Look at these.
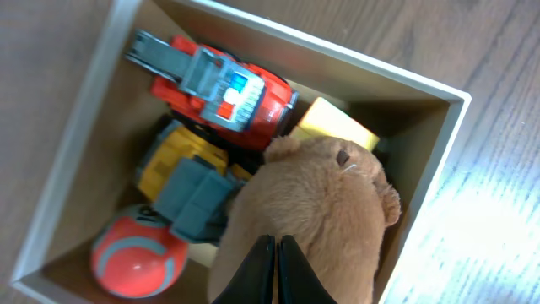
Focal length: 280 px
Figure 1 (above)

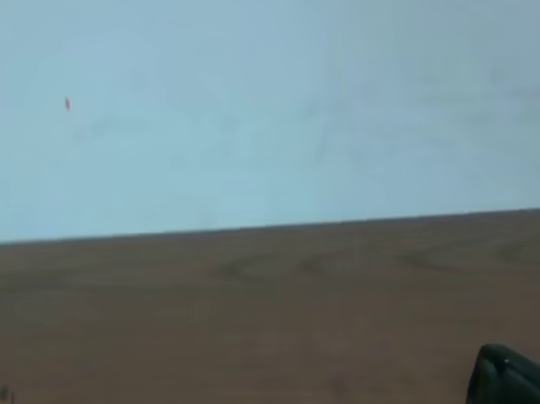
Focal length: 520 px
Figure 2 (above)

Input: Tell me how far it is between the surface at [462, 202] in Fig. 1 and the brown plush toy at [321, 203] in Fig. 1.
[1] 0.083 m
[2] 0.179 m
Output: 2
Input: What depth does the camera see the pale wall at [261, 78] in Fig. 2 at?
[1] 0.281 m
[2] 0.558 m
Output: 2
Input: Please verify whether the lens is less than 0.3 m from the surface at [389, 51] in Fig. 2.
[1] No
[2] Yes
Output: 1
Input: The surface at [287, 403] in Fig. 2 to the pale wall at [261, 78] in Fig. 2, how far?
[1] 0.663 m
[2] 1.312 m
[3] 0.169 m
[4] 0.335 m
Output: 4
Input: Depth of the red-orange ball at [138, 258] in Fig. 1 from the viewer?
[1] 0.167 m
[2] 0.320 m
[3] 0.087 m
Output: 1
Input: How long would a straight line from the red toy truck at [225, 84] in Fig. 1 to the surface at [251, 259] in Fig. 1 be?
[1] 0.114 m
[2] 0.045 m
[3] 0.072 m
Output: 1
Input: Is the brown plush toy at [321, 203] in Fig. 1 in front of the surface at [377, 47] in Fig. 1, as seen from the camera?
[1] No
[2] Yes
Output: 2
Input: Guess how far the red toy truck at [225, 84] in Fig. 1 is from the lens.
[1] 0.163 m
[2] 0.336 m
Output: 1
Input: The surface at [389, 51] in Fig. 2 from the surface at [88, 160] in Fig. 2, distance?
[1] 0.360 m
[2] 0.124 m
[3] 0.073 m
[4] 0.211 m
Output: 1
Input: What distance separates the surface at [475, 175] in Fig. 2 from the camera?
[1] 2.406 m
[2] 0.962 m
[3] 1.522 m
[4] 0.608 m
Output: 4
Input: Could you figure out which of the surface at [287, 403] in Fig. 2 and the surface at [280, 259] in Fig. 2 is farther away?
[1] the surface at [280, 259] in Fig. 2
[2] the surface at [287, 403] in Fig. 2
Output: 1
